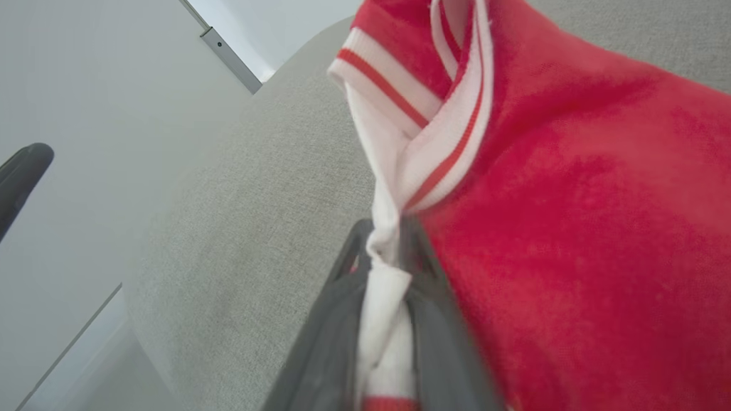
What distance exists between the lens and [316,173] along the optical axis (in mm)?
267

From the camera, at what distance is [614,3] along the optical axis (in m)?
0.204

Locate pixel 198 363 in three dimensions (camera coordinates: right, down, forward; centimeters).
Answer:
(-10.9, 10.4, 23.5)

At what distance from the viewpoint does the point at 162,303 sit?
0.997 feet

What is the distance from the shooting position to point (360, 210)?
0.207 m

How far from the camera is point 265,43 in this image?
38.00 inches

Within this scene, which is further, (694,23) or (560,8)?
(560,8)

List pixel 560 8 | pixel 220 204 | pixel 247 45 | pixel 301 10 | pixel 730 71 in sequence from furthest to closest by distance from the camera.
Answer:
pixel 247 45 → pixel 301 10 → pixel 220 204 → pixel 560 8 → pixel 730 71

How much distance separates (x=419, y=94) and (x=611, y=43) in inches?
5.56

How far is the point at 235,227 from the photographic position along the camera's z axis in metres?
0.303

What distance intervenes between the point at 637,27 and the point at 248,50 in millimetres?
1044

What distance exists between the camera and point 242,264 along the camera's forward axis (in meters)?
0.262

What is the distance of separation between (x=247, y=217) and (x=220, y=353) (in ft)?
0.367

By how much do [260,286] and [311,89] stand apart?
0.799 feet

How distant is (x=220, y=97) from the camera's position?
1027 mm

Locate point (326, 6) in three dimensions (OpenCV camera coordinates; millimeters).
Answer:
(-79, -409, 747)

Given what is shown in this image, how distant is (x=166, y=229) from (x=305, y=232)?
24.0cm

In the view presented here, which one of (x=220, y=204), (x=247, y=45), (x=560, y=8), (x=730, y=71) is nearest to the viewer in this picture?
(x=730, y=71)

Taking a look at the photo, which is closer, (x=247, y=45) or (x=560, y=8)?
(x=560, y=8)

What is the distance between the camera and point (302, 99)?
398mm

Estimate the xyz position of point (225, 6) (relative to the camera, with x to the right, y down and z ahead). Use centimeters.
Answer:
(-36.0, -51.6, 96.3)

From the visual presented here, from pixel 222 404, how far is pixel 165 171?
0.914 m

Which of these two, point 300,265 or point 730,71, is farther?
point 300,265
